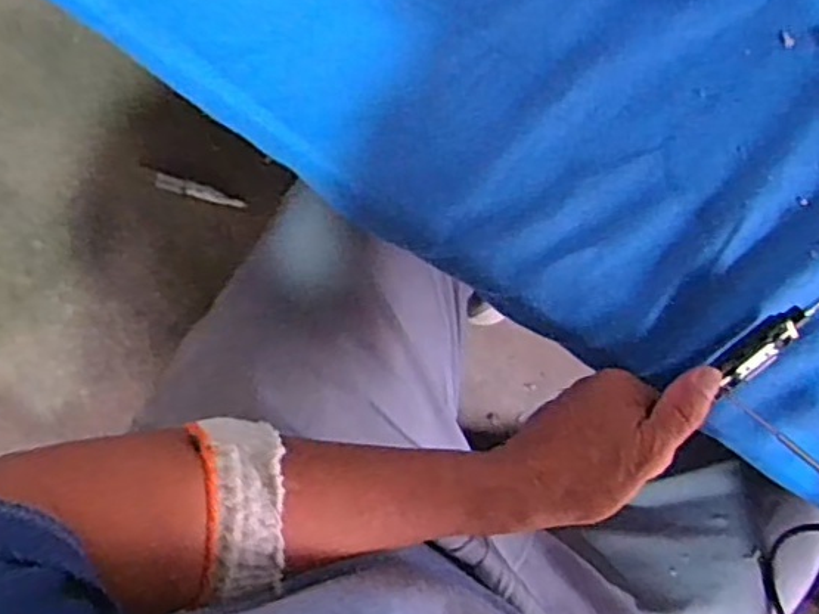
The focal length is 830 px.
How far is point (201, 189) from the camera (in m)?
1.00
